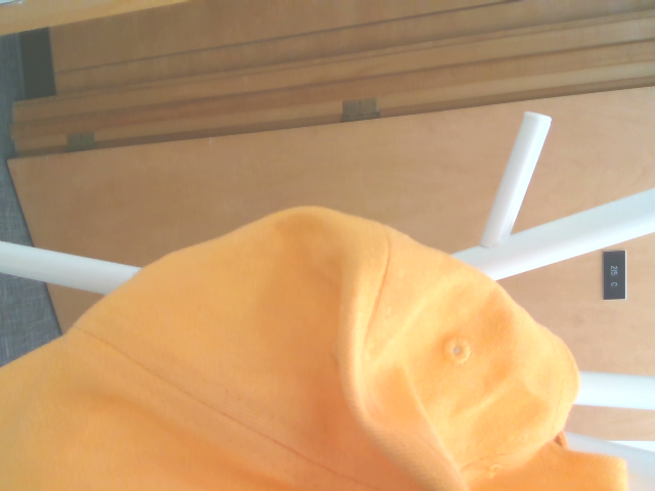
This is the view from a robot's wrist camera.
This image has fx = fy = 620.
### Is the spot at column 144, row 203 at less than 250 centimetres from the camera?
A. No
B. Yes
B

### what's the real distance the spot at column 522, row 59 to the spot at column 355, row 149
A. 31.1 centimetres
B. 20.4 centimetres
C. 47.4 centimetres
C

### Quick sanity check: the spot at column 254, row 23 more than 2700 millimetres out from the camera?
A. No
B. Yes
A

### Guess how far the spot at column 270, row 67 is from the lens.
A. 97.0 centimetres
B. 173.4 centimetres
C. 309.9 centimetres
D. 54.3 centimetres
B

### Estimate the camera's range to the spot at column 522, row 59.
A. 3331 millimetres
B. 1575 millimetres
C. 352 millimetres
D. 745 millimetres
B

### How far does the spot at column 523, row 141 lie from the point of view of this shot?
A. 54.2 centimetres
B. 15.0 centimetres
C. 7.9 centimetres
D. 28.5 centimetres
D

